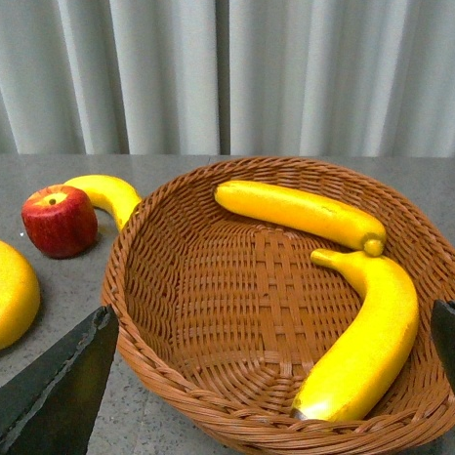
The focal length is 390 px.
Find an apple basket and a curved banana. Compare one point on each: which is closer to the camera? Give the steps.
Apple basket: at (225, 306), depth ≈ 31.6 cm
Curved banana: at (322, 216), depth ≈ 37.2 cm
Depths: 31.6 < 37.2
Closer: apple basket
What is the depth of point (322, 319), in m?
0.30
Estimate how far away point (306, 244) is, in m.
0.39
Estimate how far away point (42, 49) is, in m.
0.59
